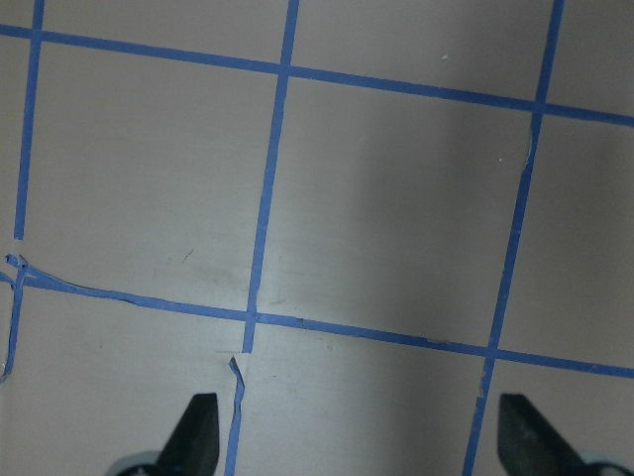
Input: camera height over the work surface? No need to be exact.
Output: The camera is at 44 cm.
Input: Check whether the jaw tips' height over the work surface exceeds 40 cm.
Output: no
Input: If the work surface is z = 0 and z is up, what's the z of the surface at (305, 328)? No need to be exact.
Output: It's 0 cm up.
